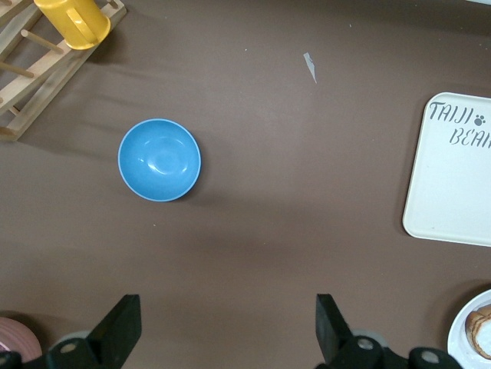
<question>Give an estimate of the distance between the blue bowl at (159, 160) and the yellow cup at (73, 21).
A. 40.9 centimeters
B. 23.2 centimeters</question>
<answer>B</answer>
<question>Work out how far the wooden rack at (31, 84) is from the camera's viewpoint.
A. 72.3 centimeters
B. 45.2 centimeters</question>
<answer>B</answer>
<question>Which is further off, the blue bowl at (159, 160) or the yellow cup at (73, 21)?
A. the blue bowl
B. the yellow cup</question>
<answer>A</answer>
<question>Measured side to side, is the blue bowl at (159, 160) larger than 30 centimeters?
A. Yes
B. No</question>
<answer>B</answer>
